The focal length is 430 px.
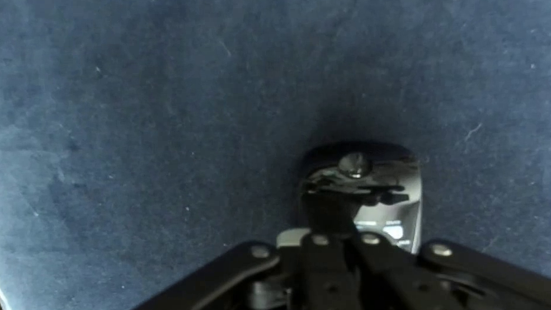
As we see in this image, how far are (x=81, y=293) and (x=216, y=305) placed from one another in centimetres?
12.9

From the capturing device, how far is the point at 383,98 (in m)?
0.191

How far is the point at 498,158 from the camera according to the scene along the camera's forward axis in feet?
0.695

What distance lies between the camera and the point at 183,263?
190 mm

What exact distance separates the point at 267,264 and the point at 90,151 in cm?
10.1

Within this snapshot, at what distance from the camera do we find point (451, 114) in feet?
0.658

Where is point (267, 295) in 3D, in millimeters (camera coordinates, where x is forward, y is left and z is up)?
(121, 2, -39)

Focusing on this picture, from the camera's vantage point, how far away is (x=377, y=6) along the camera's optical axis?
18.8 cm

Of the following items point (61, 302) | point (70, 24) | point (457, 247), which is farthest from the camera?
point (61, 302)

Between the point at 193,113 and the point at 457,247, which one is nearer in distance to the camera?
the point at 457,247

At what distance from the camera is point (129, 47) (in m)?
0.169

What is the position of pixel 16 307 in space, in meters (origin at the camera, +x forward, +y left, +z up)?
(0.212, 0.133, -0.079)

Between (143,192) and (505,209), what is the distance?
17.3 cm

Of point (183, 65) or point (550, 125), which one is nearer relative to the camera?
point (183, 65)

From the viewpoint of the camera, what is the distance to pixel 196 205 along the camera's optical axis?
0.184m

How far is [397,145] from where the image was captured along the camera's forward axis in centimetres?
19.4

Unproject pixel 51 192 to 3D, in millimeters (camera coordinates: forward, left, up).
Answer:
(181, 97, -16)

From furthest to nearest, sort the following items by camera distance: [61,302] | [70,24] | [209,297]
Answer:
[61,302] → [70,24] → [209,297]

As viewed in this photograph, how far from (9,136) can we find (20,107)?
14 millimetres

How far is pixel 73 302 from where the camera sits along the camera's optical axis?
0.200m

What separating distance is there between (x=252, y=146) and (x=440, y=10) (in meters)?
0.101

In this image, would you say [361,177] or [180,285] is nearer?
[180,285]

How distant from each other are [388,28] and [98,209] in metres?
0.147
